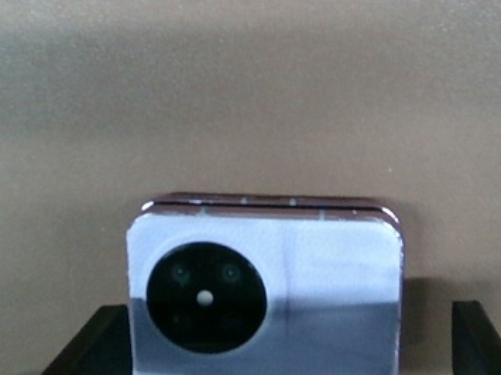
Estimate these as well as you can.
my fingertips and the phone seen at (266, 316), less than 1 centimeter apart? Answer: no
